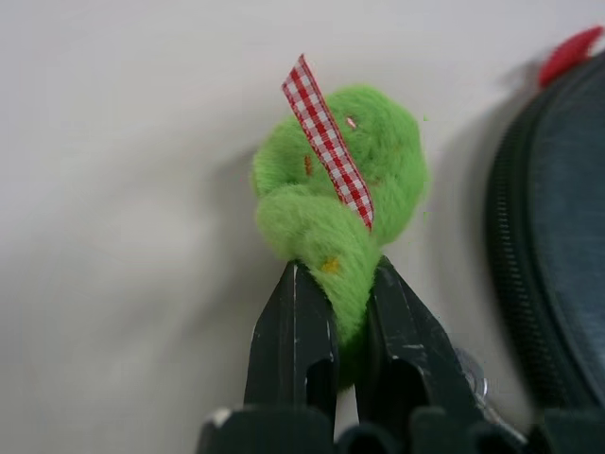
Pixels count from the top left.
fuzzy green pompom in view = Yes
